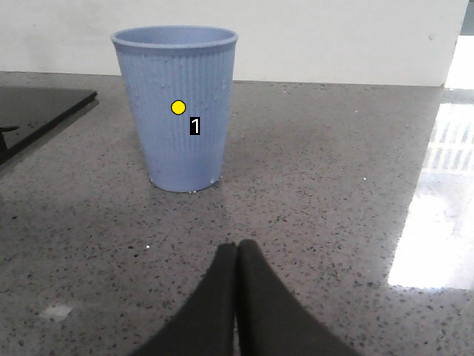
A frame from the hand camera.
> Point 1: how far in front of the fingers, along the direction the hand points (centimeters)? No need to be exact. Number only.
13
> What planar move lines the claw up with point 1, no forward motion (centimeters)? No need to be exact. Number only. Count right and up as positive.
[-4, +3]
